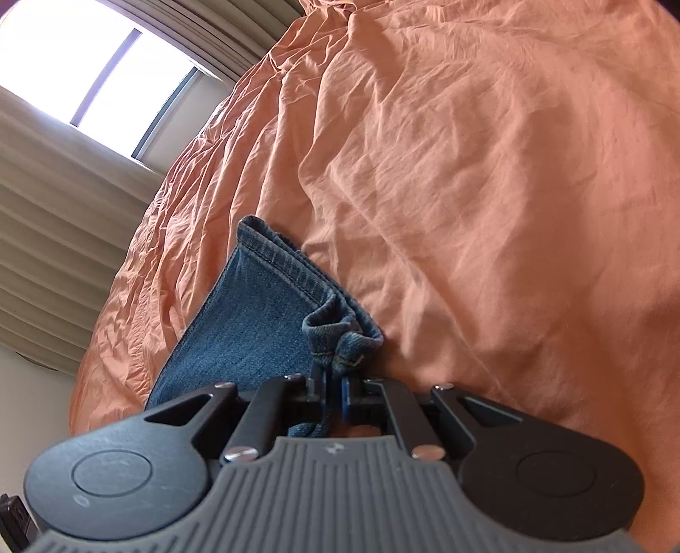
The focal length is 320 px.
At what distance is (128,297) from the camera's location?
58.1 cm

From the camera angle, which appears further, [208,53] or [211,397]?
[208,53]

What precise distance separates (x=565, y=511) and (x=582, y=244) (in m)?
0.10

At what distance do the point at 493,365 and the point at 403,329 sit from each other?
0.05m

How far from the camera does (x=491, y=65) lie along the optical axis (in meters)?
0.15

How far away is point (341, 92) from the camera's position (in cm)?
25.6

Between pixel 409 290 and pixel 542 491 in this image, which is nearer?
pixel 542 491

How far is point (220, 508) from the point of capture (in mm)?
40

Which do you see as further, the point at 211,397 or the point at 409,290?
the point at 409,290

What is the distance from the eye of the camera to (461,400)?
0.262 ft

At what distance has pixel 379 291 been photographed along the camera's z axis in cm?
15.7

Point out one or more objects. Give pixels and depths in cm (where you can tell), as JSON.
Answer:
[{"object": "bright window", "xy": [85, 64]}, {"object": "pants", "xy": [340, 336], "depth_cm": 12.3}, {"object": "wrinkled orange cover", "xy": [488, 191], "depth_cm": 12.9}]

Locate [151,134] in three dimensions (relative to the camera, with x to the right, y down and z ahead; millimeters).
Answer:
(-948, -762, 1265)

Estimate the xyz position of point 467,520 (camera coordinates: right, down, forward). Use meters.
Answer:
(0.020, 0.037, 0.037)

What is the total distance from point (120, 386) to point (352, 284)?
0.47 m

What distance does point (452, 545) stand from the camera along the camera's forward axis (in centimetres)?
3.2

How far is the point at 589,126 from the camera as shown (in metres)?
0.10

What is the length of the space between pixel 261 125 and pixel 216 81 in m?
1.29
